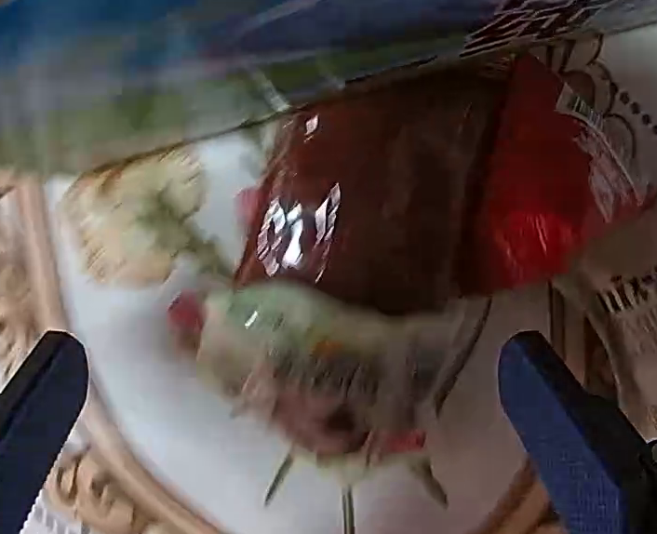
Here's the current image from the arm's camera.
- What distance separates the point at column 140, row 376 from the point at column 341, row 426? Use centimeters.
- 5.6cm
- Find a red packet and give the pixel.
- column 426, row 195
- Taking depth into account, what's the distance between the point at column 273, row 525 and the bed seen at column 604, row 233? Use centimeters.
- The camera can't see the bed from here.
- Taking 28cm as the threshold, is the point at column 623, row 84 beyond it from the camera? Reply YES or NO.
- NO
